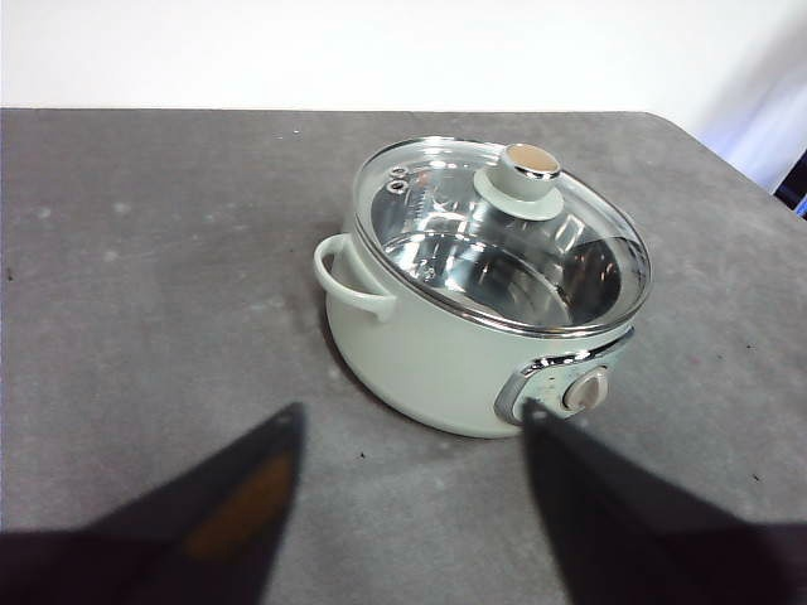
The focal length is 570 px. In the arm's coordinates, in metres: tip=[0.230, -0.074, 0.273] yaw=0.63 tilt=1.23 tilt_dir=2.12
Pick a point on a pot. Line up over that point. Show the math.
Pot: pixel (486, 296)
Where the gripper would land: below the image
Error right in the image ≈ 0.119 m
Error up in the image ≈ 0.330 m
Image right, in the arm's axes = (cos(yaw), sin(yaw)) = (cos(0.63), sin(0.63)) = (0.808, 0.589)
Image up, in the arm's axes = (-sin(yaw), cos(yaw)) = (-0.589, 0.808)
Move = error right × image right + error up × image up = 0.119 × (0.808, 0.589) + 0.330 × (-0.589, 0.808) = (-0.098, 0.337) m
Goal = tip + move = (0.230, -0.074) + (-0.098, 0.337) = (0.132, 0.263) m
Distance to move = √((-0.098)² + 0.337²) = 0.351 m
Lined up already (within 0.02 m)? 0.351 ≥ 0.02, so no
